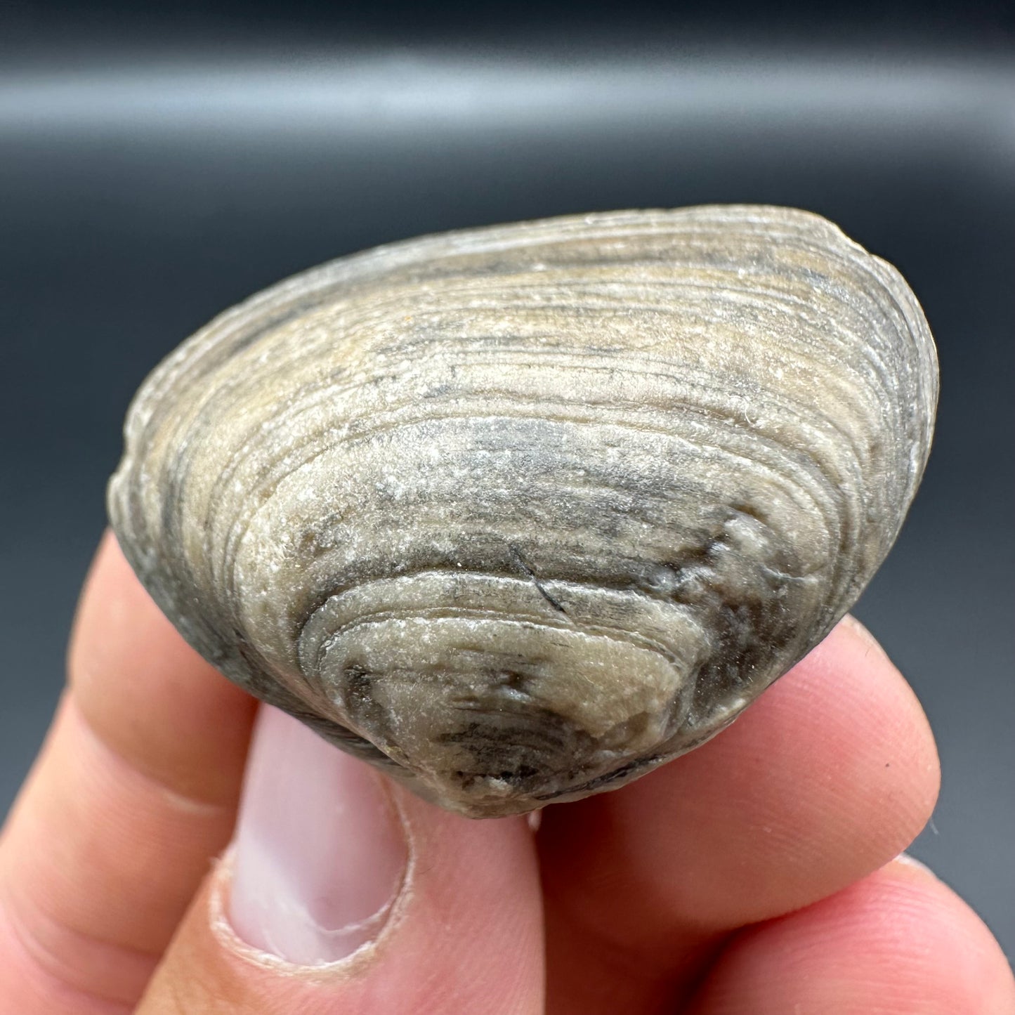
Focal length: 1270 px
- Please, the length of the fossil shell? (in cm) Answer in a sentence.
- My estimate is 5.1 cm.
